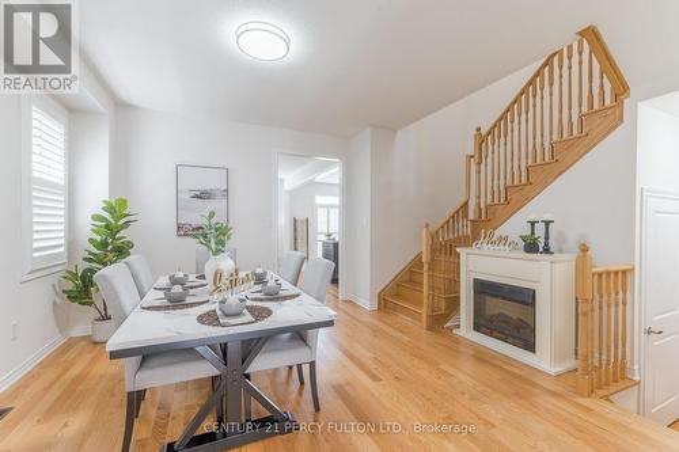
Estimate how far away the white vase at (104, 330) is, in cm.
317.2
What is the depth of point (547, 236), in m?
2.81
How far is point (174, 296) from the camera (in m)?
2.03
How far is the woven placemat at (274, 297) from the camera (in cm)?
214.5
